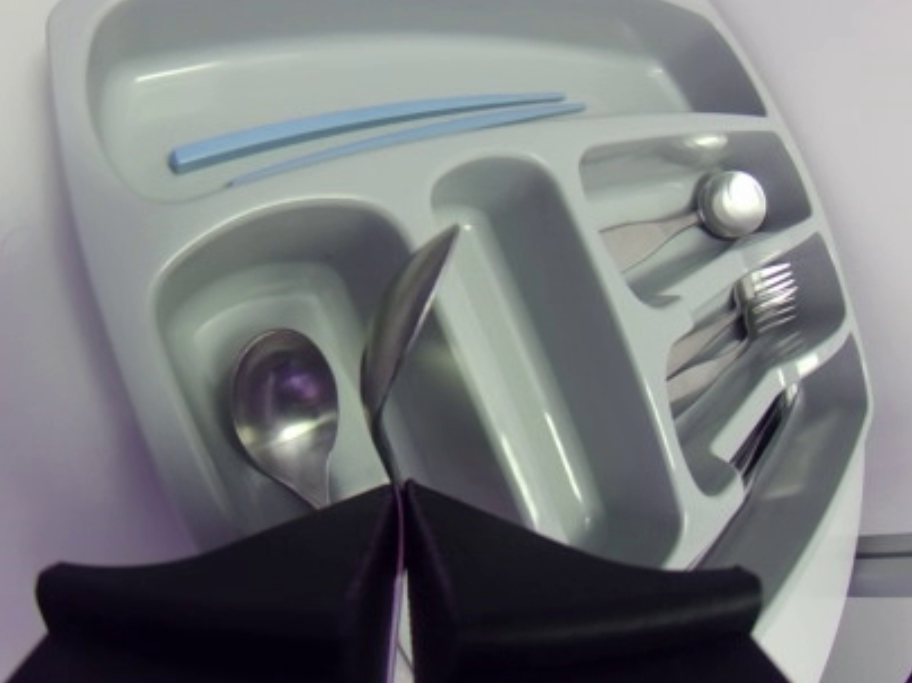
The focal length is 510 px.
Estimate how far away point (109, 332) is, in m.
0.090
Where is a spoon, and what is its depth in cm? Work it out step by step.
Location: (284, 386)
Opposite edges: (284, 330), (284, 485)
Apparent size = 485 - 330 = 155 px
Actual size: about 3.5 cm
Depth = focal length * actual size / apparent size = 510 * 3.5 / 155 = 11.5 cm
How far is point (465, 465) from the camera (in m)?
0.120
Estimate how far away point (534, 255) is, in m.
0.145
